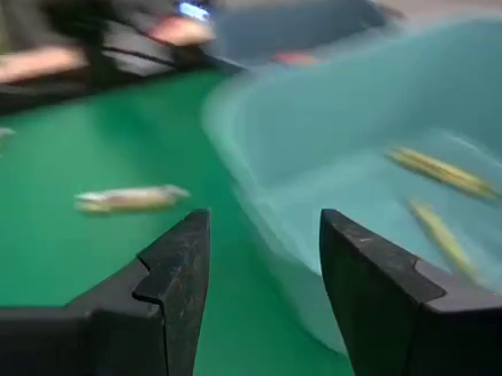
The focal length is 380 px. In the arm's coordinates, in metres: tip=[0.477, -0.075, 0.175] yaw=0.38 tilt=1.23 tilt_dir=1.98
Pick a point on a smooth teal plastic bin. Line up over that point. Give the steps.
Smooth teal plastic bin: at (469, 100)
Where the gripper would land: below the image
Offset right in the image ≈ 0.197 m
Offset up in the image ≈ 0.236 m
Image right, in the arm's axes = (cos(yaw), sin(yaw)) = (cos(0.38), sin(0.38)) = (0.929, 0.371)
Image up, in the arm's axes = (-sin(yaw), cos(yaw)) = (-0.371, 0.929)
Move = offset right × image right + offset up × image up = 0.197 × (0.929, 0.371) + 0.236 × (-0.371, 0.929) = (0.095, 0.292) m
New position = tip + move = (0.477, -0.075) + (0.095, 0.292) = (0.572, 0.217) m
Length of the move = √(0.095² + 0.292²) = 0.307 m
Lined up before the move (within 0.02 m)? 0.307 ≥ 0.02, so no
